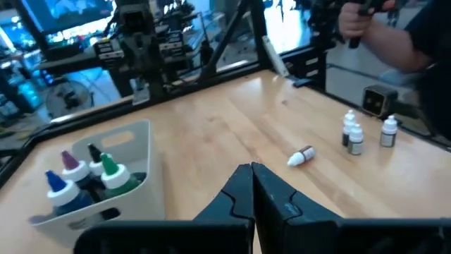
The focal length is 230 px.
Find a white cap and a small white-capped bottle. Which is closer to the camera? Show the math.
White cap: at (60, 197), depth ≈ 24.4 cm
Small white-capped bottle: at (356, 135), depth ≈ 32.4 cm
Compare the depths: 24.4 < 32.4
Answer: white cap
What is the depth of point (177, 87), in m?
0.723
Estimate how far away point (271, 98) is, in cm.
56.6
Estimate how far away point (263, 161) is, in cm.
37.3
